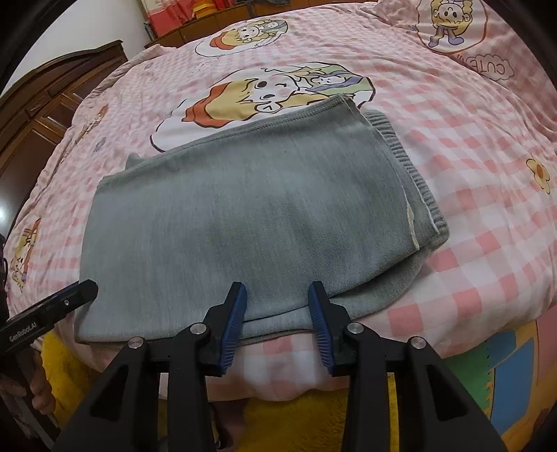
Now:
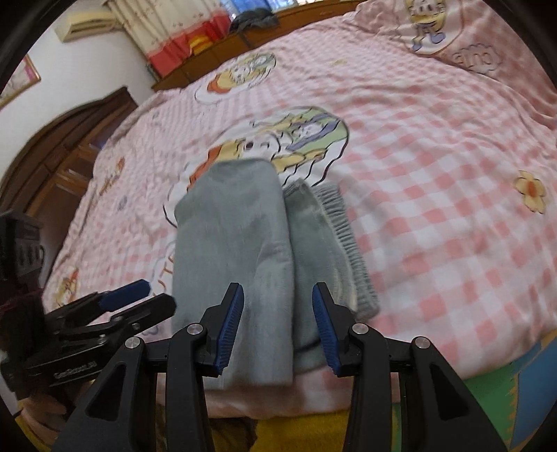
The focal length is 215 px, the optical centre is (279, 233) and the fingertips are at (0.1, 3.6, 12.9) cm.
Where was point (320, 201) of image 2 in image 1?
[369, 122]
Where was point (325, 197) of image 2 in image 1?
[373, 119]
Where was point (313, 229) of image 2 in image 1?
[367, 145]
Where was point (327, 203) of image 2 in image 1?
[376, 125]
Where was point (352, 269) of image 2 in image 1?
[420, 190]
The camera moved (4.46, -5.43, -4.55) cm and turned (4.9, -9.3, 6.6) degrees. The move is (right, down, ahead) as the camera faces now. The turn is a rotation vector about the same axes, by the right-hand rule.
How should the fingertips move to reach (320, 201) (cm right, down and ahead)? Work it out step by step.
In image 1: (369, 122)
Lens distortion: too large to triangulate
Depth by eye ≈ 17.4 cm
Right of the camera = (x - centre x) · depth / focal length = (320 - 279) · 17.4 / 215 = 3.3 cm
Down from the camera = (y - centre y) · depth / focal length = (201 - 233) · 17.4 / 215 = -2.6 cm
From the fingertips = (right, down, depth) - fingertips = (3.3, -2.6, 17.4) - (0.1, 3.6, 12.9) = (3.2, -6.2, 4.5) cm
Between the fingers? no
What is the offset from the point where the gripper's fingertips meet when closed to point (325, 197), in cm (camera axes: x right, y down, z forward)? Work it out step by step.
In image 1: (373, 119)
Lens distortion: too large to triangulate
Depth by eye ≈ 17.5 cm
Right of the camera ≈ 3.8 cm
Down from the camera ≈ -3.1 cm
From the fingertips = (right, down, depth) - fingertips = (3.8, -3.1, 17.5) - (0.1, 3.6, 12.9) = (3.7, -6.7, 4.6) cm
Between the fingers? no
